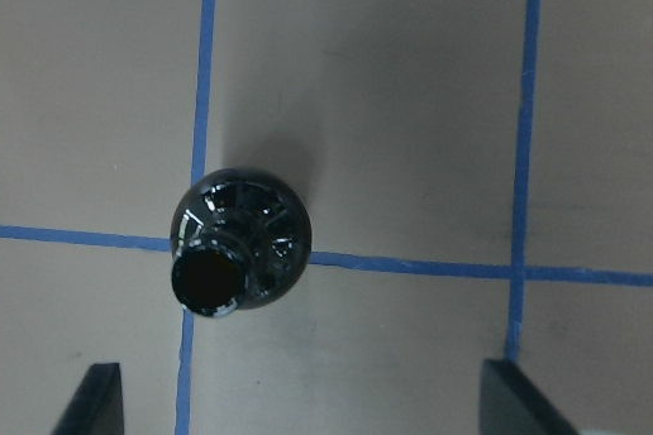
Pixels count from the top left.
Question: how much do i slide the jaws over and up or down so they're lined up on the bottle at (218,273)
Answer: 0.024m left, 0.016m up.

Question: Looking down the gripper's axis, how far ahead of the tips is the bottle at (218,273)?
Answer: About 0.040m.

